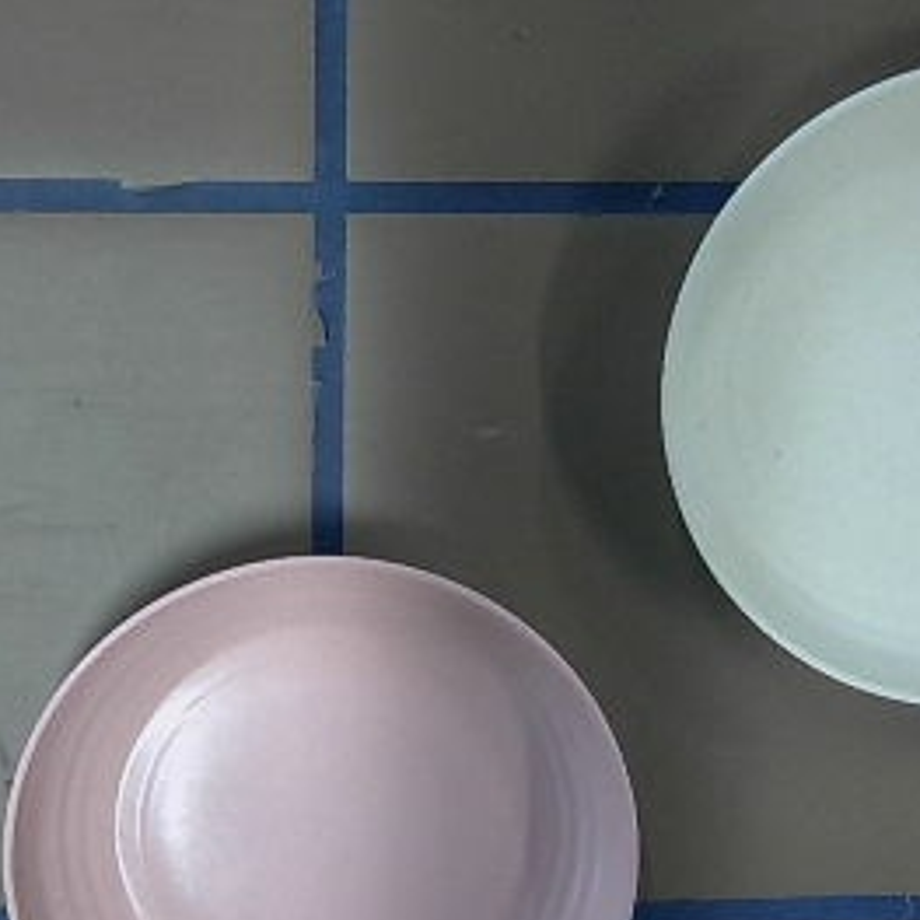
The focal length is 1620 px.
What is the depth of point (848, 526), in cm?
52.0
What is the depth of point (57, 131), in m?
0.498
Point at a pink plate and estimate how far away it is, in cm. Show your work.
Location: (320, 823)
Endpoints: (8, 855), (634, 855)
Size in the image = 634 - 8 = 626 px
Physical size ≈ 19.9 cm
Distance from the camera = focal length × physical size / size in the image = 1620 × 19.9 / 626 = 51.5 cm
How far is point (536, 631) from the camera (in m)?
0.533
